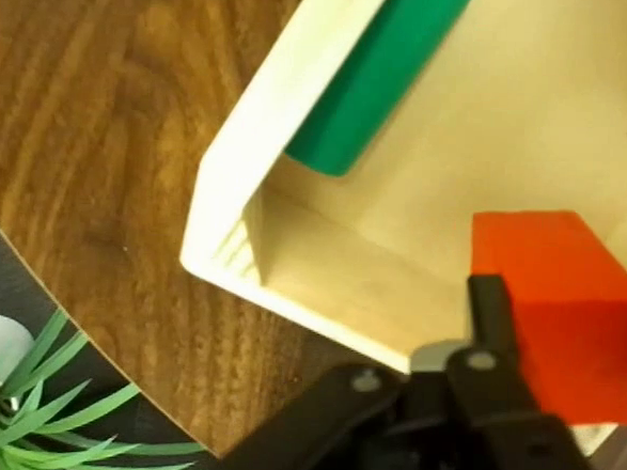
(1) Estimate depth: the light tan wooden box at pixel x=314, y=46. Give it in millimeters.
Solution: About 172 millimetres from the camera.
(2) Looking at this photo, what's the depth of the green block at pixel x=380, y=66, in millimeters?
Solution: Around 198 millimetres.
(3) nearer the camera? the point at x=177, y=361 or the orange block at pixel x=566, y=324
Solution: The orange block at pixel x=566, y=324, by the look of it.
(4) I'm trying to tell which is farther from the camera, the point at x=353, y=253 or the point at x=554, y=356.
Solution: the point at x=353, y=253
(5) Can you estimate how far the light tan wooden box at pixel x=314, y=46 is from the green block at pixel x=380, y=66, in millimeters?
Solution: Close to 31 millimetres.
(6) Estimate the true distance between the orange block at pixel x=566, y=324 and the point at x=335, y=245. Give it in millimeters.
Solution: That's roughly 97 millimetres.
(7) So how far away from us is the point at x=173, y=325 in this picture, in millimeters?
Solution: Looks like 265 millimetres.
(8) Along the optical axis, what's the offset from the point at x=567, y=328 to the point at x=102, y=44, in millimeters?
Solution: Estimated 71 millimetres.
